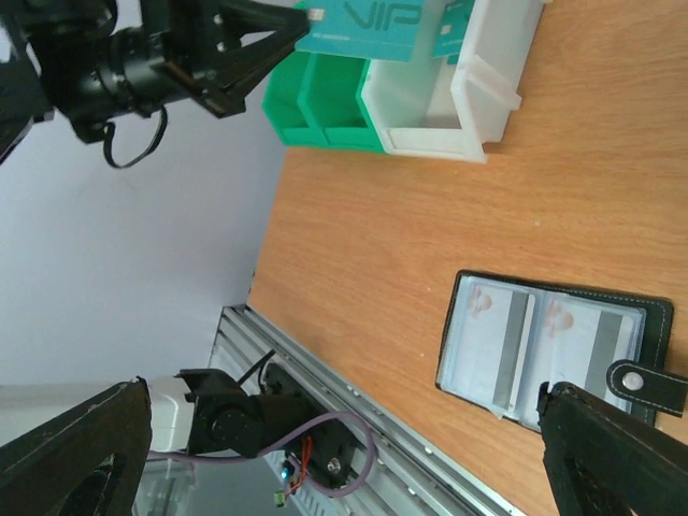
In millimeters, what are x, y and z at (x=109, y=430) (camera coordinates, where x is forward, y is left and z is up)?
(79, 44, -33)

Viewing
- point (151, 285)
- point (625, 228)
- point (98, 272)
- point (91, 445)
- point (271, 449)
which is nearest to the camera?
point (91, 445)

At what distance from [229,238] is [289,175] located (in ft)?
0.557

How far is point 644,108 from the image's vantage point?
0.900 ft

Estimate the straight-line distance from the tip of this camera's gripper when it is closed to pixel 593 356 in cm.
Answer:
23.5

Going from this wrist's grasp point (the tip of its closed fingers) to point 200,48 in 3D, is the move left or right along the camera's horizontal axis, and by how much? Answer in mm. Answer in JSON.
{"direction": "left", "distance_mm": 99}

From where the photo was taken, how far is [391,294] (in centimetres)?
43.3

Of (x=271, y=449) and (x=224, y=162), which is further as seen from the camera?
(x=224, y=162)

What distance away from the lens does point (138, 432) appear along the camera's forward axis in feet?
0.296

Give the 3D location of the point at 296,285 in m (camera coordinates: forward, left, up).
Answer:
(0.584, 0.062, -0.042)

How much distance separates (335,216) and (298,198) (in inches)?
4.26

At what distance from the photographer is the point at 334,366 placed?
485mm

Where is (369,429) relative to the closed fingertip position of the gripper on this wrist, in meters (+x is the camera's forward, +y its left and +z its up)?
(0.326, -0.028, -0.141)

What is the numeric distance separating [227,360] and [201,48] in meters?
0.538

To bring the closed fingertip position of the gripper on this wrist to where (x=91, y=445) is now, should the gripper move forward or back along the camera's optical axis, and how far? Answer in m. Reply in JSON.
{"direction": "back", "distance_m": 0.021}

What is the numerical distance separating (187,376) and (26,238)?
34.4cm

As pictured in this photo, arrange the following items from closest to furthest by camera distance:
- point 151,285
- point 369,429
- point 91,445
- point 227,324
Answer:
point 91,445 < point 369,429 < point 151,285 < point 227,324

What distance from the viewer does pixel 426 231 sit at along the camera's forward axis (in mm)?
409

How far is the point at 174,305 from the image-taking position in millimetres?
715

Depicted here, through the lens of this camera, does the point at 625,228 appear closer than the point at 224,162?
Yes

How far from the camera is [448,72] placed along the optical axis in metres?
0.416

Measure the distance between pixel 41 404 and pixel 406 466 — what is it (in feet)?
1.031

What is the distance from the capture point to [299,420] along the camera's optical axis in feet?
1.568

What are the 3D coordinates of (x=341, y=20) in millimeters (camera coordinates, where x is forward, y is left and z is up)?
(298, 0, 166)

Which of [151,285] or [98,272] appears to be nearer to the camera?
[98,272]

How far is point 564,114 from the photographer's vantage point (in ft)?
1.042

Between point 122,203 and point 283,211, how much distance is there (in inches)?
9.58
